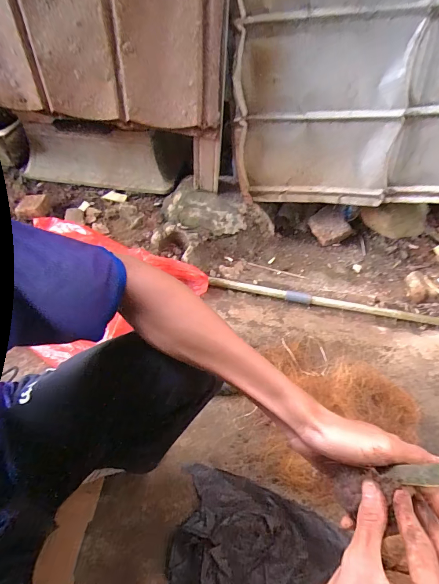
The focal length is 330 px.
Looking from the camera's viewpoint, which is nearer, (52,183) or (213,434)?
(213,434)

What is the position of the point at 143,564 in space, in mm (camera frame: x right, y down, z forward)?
(-135, 481, 576)

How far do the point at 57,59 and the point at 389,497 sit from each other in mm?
1052

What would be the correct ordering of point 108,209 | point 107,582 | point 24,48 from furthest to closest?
1. point 108,209
2. point 24,48
3. point 107,582

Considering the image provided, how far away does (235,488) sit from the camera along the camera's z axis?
2.098 feet

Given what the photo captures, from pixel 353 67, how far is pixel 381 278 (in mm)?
599

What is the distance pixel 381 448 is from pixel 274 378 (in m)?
0.10

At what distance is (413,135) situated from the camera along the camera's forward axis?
84.0cm

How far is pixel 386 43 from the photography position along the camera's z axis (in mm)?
735

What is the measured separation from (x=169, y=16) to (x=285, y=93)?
1.137 ft

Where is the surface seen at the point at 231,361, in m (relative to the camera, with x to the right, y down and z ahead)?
(0.012, 0.067, 0.313)

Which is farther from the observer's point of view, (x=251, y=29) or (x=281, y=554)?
(x=251, y=29)

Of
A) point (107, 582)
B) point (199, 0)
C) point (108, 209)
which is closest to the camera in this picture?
point (107, 582)

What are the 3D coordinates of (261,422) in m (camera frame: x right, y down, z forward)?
(0.092, 0.285, 0.712)

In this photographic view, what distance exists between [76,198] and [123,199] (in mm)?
179

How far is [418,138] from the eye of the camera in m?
0.84

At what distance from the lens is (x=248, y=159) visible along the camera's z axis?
1.02 m

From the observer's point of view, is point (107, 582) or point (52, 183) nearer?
point (107, 582)

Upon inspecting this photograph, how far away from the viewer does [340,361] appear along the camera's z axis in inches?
32.90

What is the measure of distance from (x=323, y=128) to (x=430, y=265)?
596 millimetres

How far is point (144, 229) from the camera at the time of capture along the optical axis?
3.399 ft

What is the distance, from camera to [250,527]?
606 mm

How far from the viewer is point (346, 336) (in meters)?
0.89
